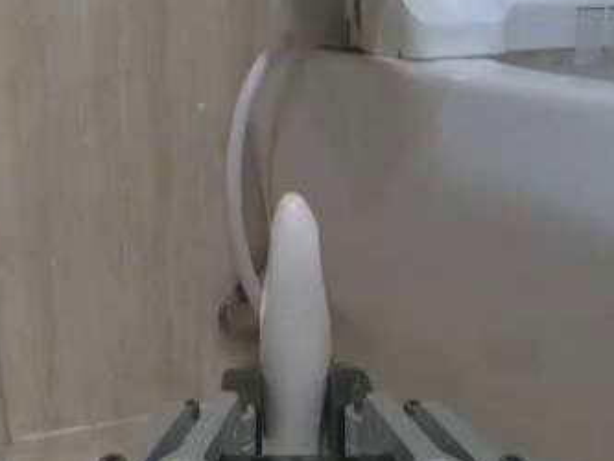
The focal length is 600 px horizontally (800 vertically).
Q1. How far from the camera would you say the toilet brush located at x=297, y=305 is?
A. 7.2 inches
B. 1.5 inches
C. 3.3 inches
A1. A

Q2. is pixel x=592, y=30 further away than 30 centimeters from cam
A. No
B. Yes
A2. B

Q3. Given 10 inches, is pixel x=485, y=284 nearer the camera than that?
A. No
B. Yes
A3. A

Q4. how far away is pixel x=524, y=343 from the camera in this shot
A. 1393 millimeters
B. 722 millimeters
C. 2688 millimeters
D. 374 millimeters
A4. D

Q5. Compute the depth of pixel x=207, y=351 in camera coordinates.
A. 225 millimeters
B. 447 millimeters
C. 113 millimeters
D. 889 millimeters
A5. D

